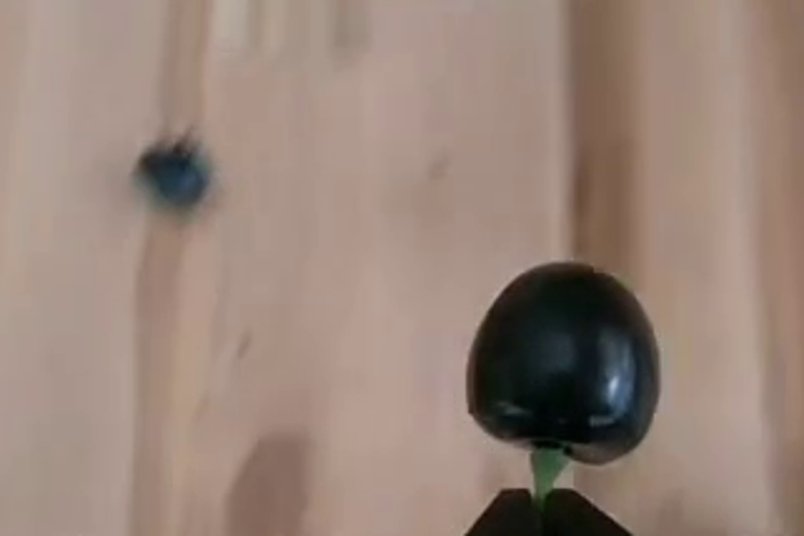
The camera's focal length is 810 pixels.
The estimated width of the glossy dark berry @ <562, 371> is 2.5 cm.
